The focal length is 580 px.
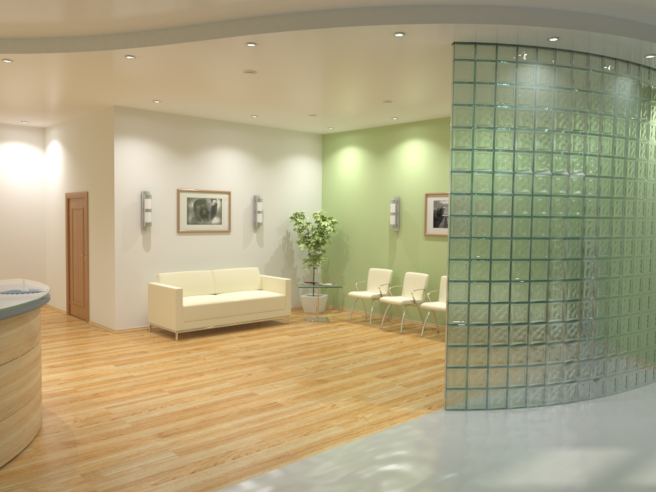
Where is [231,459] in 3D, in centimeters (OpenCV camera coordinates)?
(-70, 156, 421)

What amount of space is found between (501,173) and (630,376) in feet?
8.83

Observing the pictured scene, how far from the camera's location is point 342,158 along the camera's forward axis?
1076 cm

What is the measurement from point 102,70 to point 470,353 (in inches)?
192

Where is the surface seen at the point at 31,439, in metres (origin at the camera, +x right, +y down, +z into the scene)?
(-2.29, 1.49, 4.44)

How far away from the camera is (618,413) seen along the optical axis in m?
5.33

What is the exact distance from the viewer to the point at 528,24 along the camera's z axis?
4.68m

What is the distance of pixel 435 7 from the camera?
15.3 feet

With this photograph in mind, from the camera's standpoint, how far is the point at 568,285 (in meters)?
5.51

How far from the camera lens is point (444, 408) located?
5376mm

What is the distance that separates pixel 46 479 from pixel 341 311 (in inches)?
286

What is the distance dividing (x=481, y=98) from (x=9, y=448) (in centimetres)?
472

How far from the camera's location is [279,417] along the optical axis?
509 cm

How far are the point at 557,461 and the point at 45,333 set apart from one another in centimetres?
723

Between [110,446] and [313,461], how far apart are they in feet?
5.16

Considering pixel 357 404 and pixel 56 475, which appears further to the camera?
pixel 357 404

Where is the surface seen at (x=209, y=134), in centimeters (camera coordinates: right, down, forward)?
(-195, -184, 946)

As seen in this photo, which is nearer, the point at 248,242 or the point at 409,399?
the point at 409,399

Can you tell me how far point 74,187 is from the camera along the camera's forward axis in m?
9.66

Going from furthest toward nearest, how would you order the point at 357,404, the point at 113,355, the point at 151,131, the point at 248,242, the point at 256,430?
the point at 248,242 → the point at 151,131 → the point at 113,355 → the point at 357,404 → the point at 256,430

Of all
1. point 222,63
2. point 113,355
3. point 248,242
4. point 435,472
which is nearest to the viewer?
point 435,472

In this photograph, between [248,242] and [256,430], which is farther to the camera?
[248,242]

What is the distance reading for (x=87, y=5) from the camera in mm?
4756
